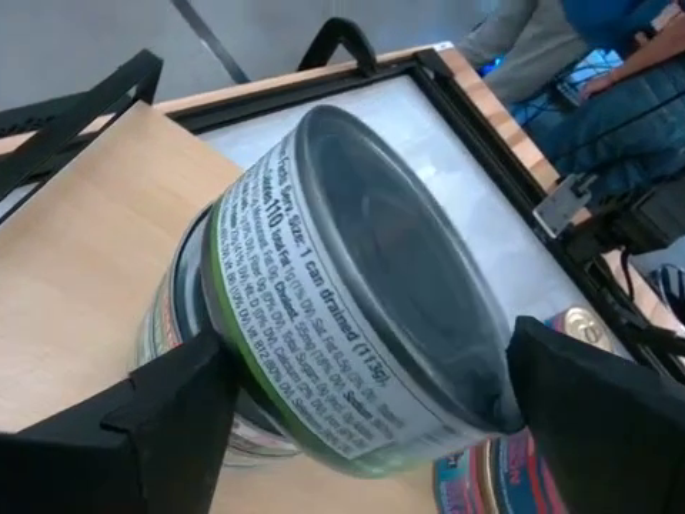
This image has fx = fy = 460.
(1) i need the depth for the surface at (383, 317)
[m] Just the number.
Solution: 0.083
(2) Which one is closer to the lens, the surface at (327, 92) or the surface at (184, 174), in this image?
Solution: surface at (184, 174)
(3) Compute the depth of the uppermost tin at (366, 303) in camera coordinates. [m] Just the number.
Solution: 0.083
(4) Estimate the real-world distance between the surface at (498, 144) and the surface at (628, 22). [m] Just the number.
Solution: 0.891
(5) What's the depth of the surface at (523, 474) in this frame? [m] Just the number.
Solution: 0.202
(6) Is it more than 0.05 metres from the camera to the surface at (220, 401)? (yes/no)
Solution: yes
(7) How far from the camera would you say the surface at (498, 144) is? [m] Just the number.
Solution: 0.719
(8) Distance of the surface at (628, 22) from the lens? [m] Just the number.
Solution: 1.263
